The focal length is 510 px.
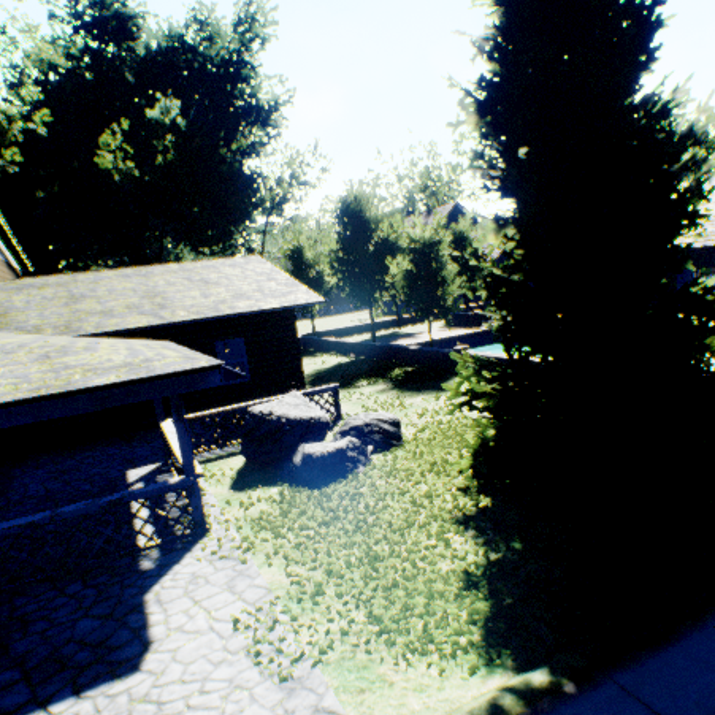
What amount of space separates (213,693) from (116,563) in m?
3.82

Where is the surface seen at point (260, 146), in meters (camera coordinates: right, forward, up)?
(-11.23, 59.81, 23.94)

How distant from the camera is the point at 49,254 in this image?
1787 inches

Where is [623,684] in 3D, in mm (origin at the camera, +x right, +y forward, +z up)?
(2384, 4421, -2941)

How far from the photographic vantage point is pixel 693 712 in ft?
13.3

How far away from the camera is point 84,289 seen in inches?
731

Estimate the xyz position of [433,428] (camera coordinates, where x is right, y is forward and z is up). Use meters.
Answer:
(1.92, 12.93, -1.86)

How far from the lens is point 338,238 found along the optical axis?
90.3ft

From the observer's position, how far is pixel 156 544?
8.25m

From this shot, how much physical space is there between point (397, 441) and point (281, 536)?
4563 millimetres

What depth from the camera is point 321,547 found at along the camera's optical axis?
298 inches

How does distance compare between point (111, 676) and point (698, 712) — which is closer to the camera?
point (698, 712)

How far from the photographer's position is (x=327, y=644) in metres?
5.42

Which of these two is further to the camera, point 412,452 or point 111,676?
point 412,452

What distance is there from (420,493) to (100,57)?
203ft

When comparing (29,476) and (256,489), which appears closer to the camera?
(256,489)

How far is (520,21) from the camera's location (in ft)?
29.0

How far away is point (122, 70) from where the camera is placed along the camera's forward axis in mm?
54616

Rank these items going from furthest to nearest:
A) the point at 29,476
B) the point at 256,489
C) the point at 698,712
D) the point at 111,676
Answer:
the point at 29,476
the point at 256,489
the point at 111,676
the point at 698,712

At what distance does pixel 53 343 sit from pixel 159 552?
545 cm

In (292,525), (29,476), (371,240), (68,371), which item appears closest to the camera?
(68,371)

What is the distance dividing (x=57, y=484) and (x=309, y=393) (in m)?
6.83

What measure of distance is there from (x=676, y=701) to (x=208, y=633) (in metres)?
4.85
